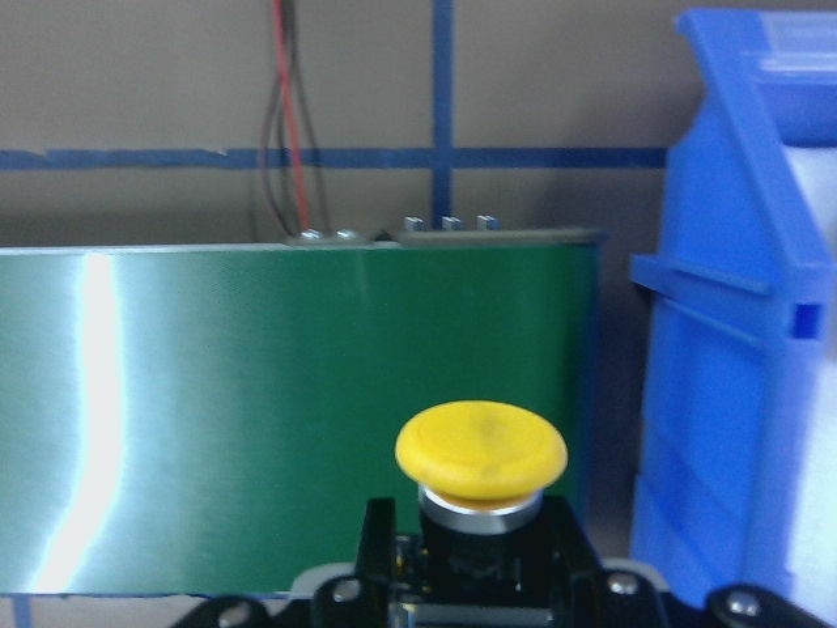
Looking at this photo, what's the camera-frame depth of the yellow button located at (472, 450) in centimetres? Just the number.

14.2

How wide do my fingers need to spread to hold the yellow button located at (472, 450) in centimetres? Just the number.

4.1

